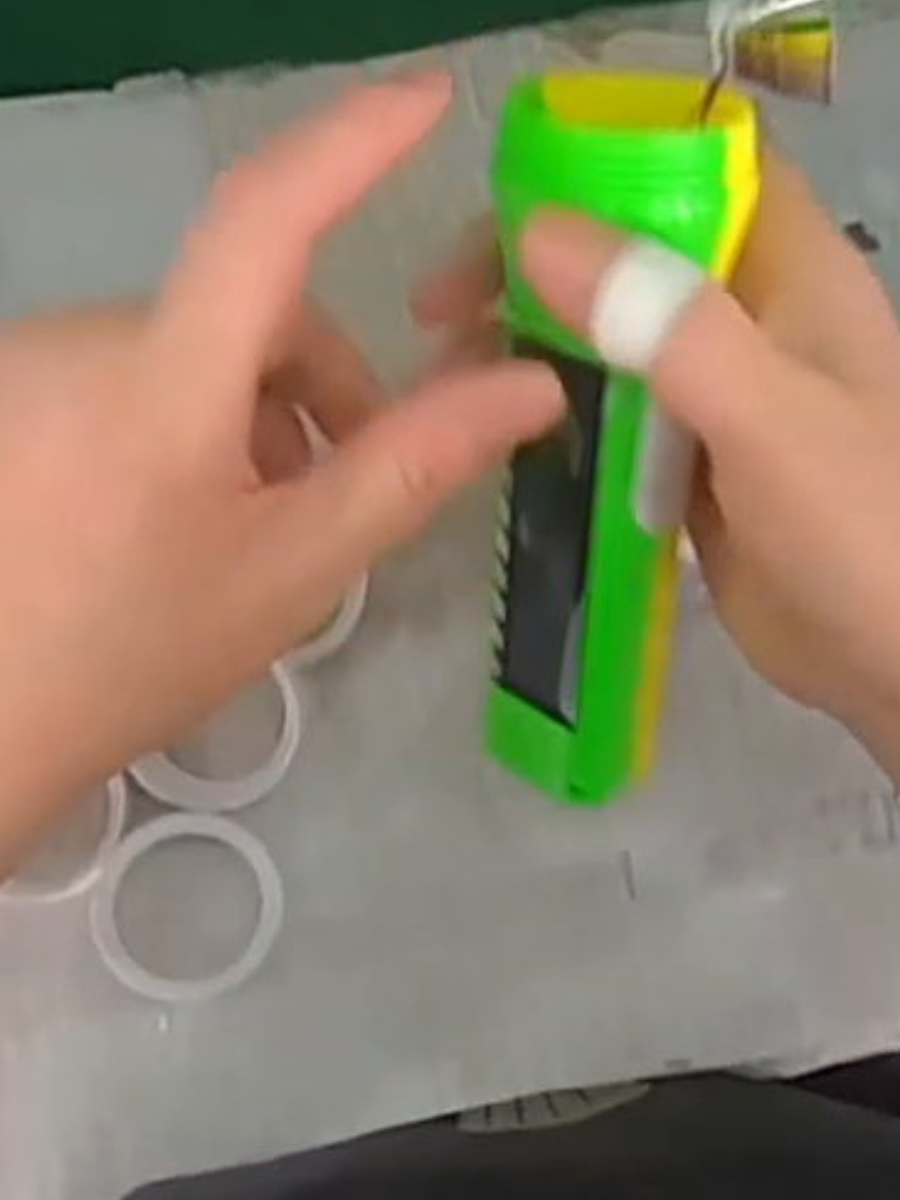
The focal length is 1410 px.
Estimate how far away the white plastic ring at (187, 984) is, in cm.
40.5
